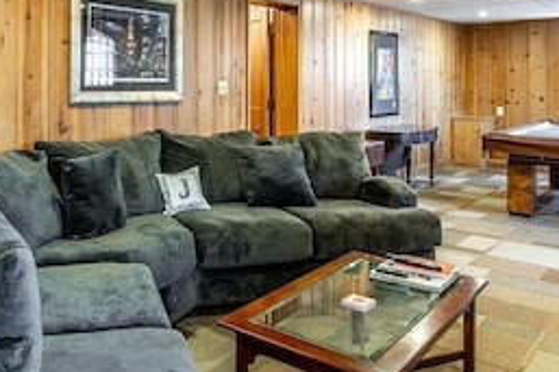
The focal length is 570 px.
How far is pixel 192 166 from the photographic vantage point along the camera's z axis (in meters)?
3.89

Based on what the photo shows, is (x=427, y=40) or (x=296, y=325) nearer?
(x=296, y=325)

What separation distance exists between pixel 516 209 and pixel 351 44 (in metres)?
2.41

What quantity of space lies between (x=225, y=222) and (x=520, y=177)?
387cm

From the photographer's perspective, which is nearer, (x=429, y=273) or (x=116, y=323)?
(x=116, y=323)

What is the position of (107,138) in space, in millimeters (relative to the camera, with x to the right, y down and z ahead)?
(-1260, -345, 3999)

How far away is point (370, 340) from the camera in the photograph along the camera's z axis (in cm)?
225

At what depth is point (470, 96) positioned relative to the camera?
10.0m

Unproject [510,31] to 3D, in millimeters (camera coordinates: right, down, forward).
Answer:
(3396, -2461, 9529)

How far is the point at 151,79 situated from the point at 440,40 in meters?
6.17

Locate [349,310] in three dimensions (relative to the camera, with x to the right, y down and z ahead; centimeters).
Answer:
(23, 46, 251)

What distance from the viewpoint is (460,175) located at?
870 centimetres

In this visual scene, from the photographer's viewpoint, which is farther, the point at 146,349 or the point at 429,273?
the point at 429,273

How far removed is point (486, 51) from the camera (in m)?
9.78

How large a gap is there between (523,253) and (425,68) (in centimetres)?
444

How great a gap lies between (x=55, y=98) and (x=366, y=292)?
88.6 inches

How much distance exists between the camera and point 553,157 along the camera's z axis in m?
6.05

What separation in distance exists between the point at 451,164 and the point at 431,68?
160 cm

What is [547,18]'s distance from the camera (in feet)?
29.8

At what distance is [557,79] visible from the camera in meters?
9.30

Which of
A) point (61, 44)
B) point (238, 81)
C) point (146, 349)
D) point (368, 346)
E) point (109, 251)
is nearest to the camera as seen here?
point (146, 349)

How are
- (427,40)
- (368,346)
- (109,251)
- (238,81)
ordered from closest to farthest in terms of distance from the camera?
(368,346) → (109,251) → (238,81) → (427,40)

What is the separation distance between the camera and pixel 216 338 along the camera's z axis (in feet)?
9.98
